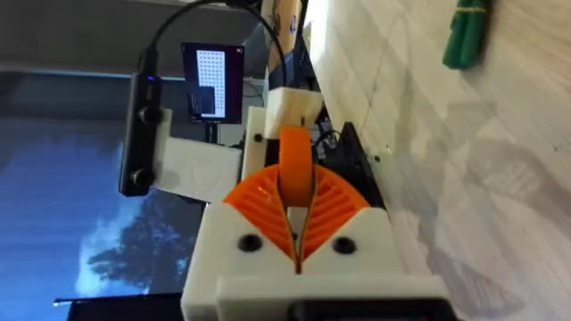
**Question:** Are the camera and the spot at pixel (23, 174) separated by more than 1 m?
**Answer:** yep

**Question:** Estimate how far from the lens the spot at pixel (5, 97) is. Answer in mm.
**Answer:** about 2456 mm

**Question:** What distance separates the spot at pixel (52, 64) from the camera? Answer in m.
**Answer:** about 2.665 m

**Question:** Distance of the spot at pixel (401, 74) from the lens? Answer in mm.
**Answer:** about 400 mm

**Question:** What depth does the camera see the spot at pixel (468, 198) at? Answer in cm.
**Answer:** about 28.9 cm

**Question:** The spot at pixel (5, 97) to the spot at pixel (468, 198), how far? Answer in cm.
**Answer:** about 319.5 cm

